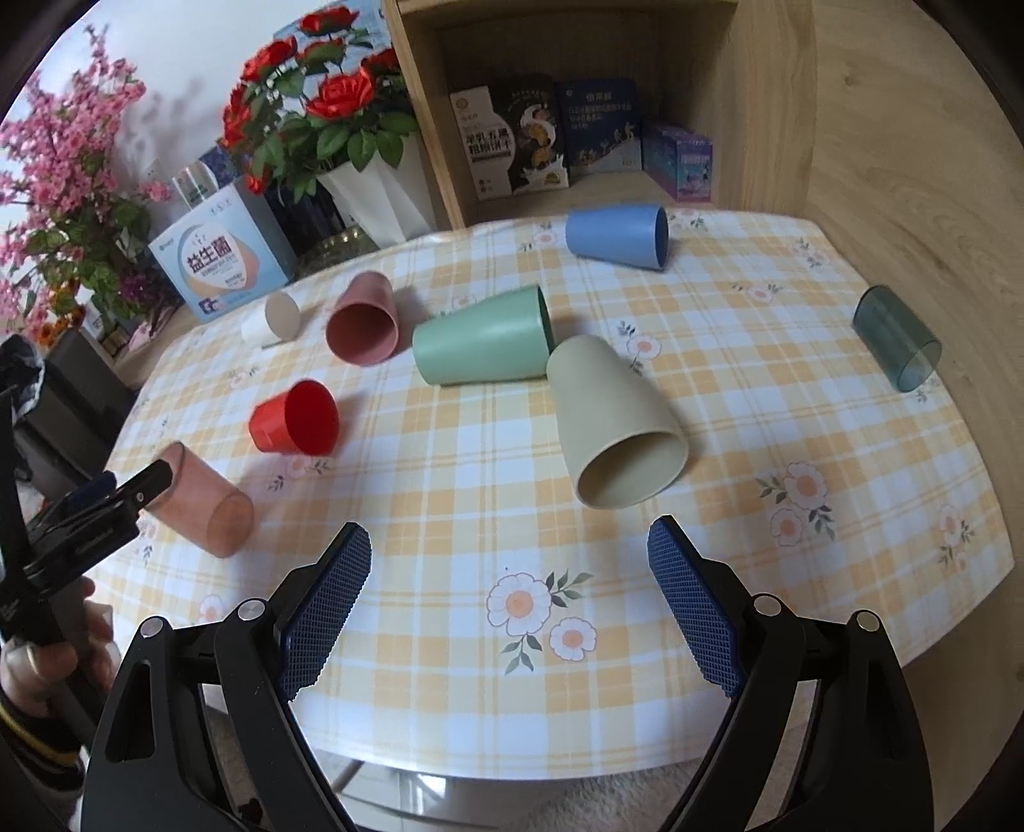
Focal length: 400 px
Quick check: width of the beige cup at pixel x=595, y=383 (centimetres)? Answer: 6.6 centimetres
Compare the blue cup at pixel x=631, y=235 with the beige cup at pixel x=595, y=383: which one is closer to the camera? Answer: The beige cup
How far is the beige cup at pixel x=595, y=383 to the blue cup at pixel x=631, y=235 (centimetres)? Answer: 21.9 centimetres
